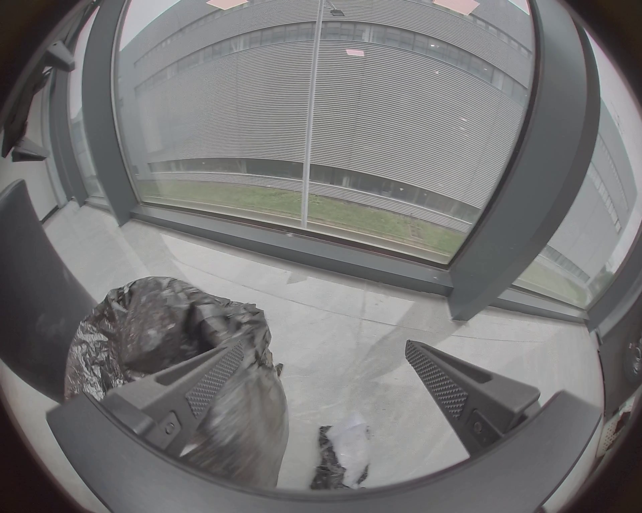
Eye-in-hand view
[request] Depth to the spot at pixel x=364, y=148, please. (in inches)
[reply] Roughly 13.5 in.
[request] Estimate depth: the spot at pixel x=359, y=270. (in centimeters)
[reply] Looks like 45.7 cm.
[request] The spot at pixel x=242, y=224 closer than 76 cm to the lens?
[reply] Yes.
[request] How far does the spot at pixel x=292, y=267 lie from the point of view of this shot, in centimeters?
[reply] Its depth is about 48.4 cm.
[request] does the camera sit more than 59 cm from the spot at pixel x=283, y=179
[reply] No.
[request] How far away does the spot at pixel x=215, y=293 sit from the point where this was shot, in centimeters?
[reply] I'd estimate 40.2 cm.
